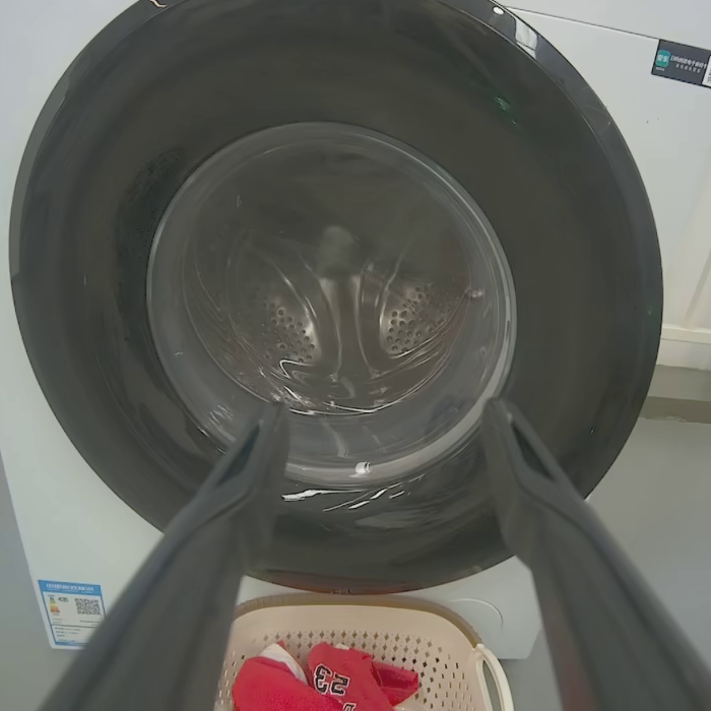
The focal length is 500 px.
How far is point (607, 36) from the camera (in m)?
0.363
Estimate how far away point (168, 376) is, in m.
0.447
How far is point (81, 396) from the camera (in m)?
0.412
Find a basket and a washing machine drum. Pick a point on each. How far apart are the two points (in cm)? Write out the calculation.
Basket: at (414, 636), depth ~ 57.6 cm
Washing machine drum: at (333, 232), depth ~ 43.9 cm
Offset across the image ~ 44.1 cm
Depth offset = 57.6 - 43.9 = 13.7 cm
Straight-line distance = sqrt(offset across the image**2 + depth offset**2) = sqrt(44.1**2 + 13.7**2) = 46.2 cm
